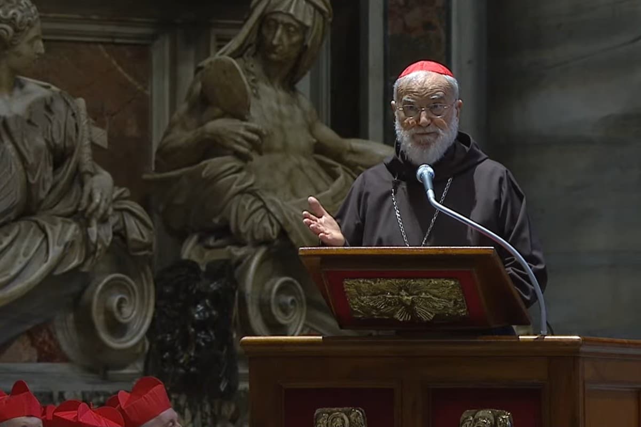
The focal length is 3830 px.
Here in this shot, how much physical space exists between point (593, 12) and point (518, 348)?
29.4 feet

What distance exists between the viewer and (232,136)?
54.0 ft

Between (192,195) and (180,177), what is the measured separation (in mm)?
100

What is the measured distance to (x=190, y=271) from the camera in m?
16.5

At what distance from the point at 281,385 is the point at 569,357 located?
842 mm

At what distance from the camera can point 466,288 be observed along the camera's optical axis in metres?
9.19

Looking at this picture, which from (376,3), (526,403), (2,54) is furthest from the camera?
(376,3)

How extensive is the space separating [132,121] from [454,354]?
8952mm

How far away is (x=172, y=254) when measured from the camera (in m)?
17.2

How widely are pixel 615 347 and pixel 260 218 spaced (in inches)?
281

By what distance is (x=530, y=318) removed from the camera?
31.9 ft

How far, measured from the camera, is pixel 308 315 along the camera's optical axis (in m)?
16.8

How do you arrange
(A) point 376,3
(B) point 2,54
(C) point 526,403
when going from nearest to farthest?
(C) point 526,403 → (B) point 2,54 → (A) point 376,3

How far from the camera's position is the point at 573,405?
9.00 m

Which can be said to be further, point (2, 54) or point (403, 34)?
point (403, 34)

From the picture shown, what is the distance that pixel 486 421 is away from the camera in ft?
30.1

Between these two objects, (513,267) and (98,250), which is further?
(98,250)

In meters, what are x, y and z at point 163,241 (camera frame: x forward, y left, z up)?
(17.25, 0.71, -0.13)

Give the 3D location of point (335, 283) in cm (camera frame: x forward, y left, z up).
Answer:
(930, -4, -17)

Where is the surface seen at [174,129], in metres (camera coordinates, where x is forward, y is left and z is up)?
(16.89, 0.64, 0.37)

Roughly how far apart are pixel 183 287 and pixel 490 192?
6.09 metres

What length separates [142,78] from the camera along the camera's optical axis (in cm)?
1817
